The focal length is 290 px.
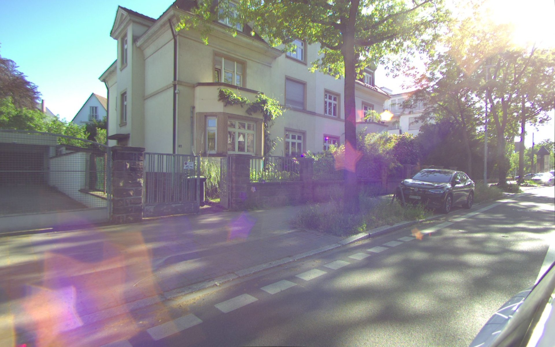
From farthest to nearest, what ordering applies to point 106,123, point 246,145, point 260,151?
point 106,123, point 246,145, point 260,151

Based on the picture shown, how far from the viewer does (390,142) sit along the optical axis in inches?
958

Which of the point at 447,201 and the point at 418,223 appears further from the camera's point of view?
the point at 447,201

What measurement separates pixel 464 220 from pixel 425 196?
172 centimetres

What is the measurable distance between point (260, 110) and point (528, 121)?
34282 mm

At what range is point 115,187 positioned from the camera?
6.91m

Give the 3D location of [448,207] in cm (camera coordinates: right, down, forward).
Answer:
(638, 131, 1050)

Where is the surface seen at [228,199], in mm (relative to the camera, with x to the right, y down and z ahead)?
(-1482, 916, 9376)

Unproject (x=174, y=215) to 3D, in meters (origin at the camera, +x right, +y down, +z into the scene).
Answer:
(-2.74, 1.21, 7.93)

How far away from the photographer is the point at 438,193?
10.5m

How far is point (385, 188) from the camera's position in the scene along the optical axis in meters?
16.2

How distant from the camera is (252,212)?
8.82 metres

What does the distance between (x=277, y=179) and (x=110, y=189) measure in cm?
627

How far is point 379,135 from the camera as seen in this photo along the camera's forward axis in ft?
77.1

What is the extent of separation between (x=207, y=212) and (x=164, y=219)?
1390 millimetres

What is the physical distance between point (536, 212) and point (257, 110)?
479 inches

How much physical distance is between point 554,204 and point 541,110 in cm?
2603

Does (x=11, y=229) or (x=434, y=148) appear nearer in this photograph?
(x=11, y=229)

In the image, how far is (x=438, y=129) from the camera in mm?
26751

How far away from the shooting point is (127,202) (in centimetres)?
697

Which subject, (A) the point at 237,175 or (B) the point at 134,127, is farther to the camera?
(B) the point at 134,127

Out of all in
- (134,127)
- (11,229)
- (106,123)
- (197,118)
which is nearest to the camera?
(11,229)

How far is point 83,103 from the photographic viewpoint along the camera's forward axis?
52865 mm
